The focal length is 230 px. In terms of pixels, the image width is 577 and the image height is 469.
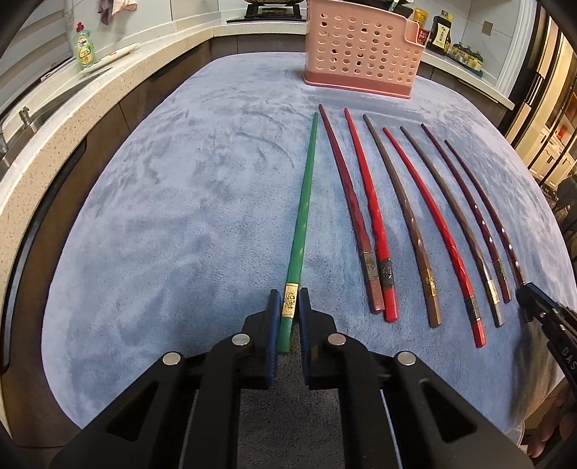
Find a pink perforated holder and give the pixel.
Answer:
[362, 44]

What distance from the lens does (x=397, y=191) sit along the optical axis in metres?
0.172

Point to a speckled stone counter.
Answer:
(40,152)

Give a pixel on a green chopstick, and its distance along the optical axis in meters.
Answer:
[305,203], 0.161 meters

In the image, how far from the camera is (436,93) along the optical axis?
0.346m

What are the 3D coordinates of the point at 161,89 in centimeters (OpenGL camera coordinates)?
(-26.5, 30.4, -34.9)

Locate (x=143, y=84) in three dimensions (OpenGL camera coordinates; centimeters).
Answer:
(-26.5, 27.3, -28.4)

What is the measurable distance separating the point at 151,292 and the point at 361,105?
31.0cm

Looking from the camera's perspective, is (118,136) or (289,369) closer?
(289,369)

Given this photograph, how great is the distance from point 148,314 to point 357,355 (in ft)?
0.397

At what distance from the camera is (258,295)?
12.7cm

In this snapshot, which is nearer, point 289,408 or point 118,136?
point 289,408

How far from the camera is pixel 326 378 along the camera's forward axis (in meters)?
0.061

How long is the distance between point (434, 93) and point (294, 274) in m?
0.496

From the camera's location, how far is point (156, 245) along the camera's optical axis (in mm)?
140

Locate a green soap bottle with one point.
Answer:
(82, 47)

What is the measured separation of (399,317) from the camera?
120 millimetres

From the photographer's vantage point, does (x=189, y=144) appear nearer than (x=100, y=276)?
No

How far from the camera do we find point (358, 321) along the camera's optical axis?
0.119 meters

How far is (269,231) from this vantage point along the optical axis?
15.0cm

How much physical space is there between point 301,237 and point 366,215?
5.2 cm
